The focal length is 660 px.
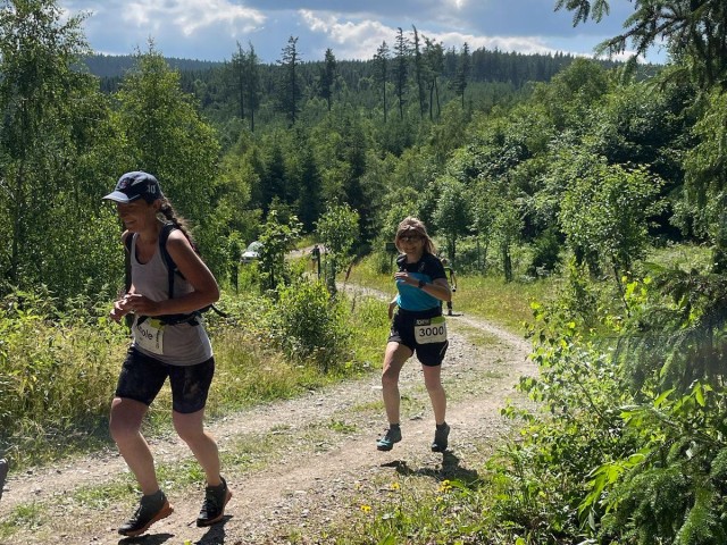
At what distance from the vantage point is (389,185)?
181ft

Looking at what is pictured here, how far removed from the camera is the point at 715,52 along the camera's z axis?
5.18m

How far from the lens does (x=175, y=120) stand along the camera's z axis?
25.7 metres

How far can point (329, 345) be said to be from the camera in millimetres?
9750

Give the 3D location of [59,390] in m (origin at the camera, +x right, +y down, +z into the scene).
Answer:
(-2.76, 1.07, 5.98)

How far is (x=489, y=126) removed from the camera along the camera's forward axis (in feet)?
169

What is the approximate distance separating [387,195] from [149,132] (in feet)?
92.5

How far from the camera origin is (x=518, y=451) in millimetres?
4055

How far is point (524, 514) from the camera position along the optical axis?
3.74 metres

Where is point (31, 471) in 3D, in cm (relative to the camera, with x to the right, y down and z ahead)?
(-255, 153, 505)

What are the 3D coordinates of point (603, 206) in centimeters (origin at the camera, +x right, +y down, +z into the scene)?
(493, -136, 1353)

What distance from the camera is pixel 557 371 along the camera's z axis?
4.17 metres

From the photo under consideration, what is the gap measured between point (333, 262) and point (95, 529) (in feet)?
34.4

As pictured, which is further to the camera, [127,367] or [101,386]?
[101,386]

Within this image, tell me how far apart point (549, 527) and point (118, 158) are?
18495 mm

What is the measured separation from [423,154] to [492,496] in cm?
5947

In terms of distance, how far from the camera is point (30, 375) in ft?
19.5

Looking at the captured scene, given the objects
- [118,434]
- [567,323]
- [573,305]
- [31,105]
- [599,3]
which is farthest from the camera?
[31,105]

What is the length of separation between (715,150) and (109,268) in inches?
696

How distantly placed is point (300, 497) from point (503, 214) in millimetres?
26482

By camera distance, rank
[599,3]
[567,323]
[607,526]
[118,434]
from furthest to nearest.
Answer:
1. [599,3]
2. [567,323]
3. [118,434]
4. [607,526]

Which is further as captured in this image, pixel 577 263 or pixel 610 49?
pixel 577 263

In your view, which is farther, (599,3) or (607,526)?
(599,3)
